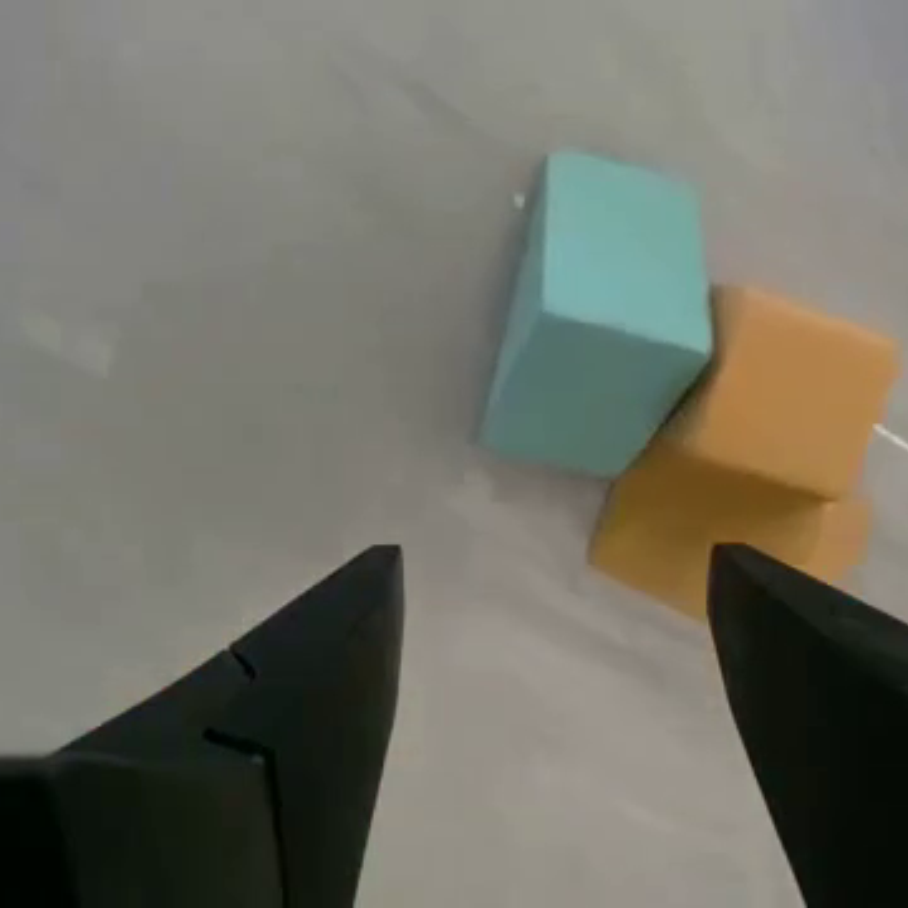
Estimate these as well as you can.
* **the pale teal block sideways correction:** Right 7 mm.
* **the pale teal block distance from lens:** 128 mm.
